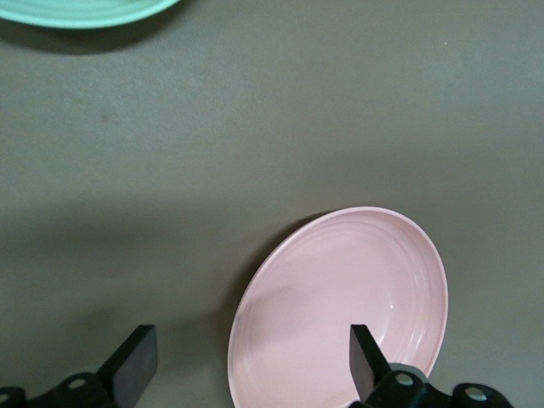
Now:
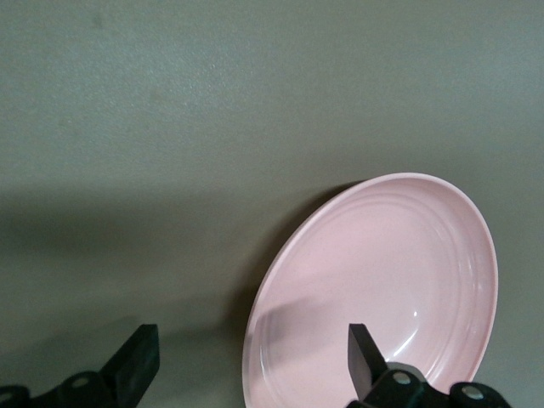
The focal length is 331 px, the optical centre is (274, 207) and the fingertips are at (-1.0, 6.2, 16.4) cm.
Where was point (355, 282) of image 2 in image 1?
[328, 285]
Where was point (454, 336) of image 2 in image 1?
[416, 333]
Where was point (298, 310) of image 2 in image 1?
[279, 306]
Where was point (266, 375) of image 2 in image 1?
[249, 355]
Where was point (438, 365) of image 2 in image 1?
[404, 357]
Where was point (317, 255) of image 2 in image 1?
[294, 263]
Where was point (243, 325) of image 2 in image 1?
[232, 316]
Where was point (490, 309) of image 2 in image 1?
[443, 311]
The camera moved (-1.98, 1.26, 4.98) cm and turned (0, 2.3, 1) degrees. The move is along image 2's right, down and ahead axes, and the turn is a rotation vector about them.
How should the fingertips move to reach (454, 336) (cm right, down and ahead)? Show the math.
Same point in image 1: (416, 333)
Lens distortion: small
Corrected for the turn = (416, 333) rotated by (0, -2.3, -1) degrees = (403, 329)
Parallax in x = 403 - 454 = -51 px
Pixels from centre = 403 - 274 = 129 px
Depth = (focal length * move right - pixels from centre * move ahead) / parallax = (331 * (-1.98) - 129 * 4.98) / (-51) = (-655.38 - 642.42) / (-51) = -1297.8 / (-51) = 25.4 cm
Right of the camera = (x - centre x) * depth / focal length = (454 - 274) * 25.4 / 331 = 13.8 cm
Down from the camera = (y - centre y) * depth / focal length = (336 - 207) * 25.4 / 331 = 9.9 cm
From the fingertips = (right, down, depth) - fingertips = (13.8, 9.9, 25.4) - (-1.0, 6.2, 16.4) = (14.8, 3.7, 9.0) cm
Is that point where the fingertips would close? no
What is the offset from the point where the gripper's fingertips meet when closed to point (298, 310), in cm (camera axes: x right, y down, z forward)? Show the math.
Same point in image 1: (279, 306)
Lens distortion: small
Corrected for the turn = (279, 306) rotated by (0, -2.3, -1) degrees = (267, 306)
Parallax in x = 267 - 298 = -31 px
Pixels from centre = 267 - 274 = -7 px
Depth = (focal length * move right - pixels from centre * move ahead) / parallax = (331 * (-1.98) - (-7) * 4.98) / (-31) = (-655.38 - (-34.86)) / (-31) = -620.52 / (-31) = 20.0 cm
Right of the camera = (x - centre x) * depth / focal length = (298 - 274) * 20.0 / 331 = 1.5 cm
Down from the camera = (y - centre y) * depth / focal length = (310 - 207) * 20.0 / 331 = 6.2 cm
From the fingertips = (right, down, depth) - fingertips = (1.5, 6.2, 20.0) - (-1.0, 6.2, 16.4) = (2.5, 0.0, 3.6) cm
Is that point where the fingertips would close? no
